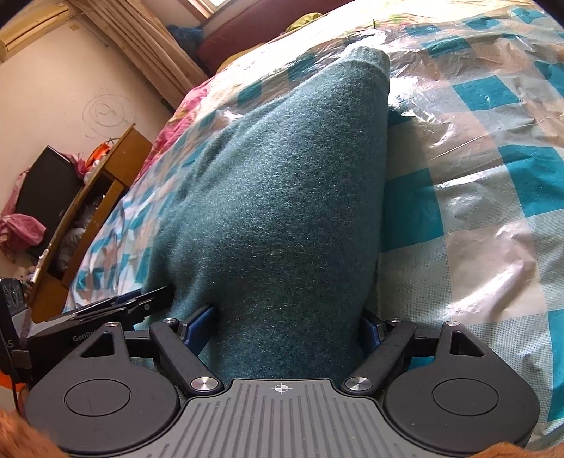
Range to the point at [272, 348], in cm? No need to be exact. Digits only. 11
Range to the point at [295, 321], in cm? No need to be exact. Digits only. 11
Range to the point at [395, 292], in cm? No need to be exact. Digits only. 14
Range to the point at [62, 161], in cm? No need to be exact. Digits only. 119
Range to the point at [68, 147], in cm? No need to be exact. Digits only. 133
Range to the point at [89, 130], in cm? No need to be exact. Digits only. 148
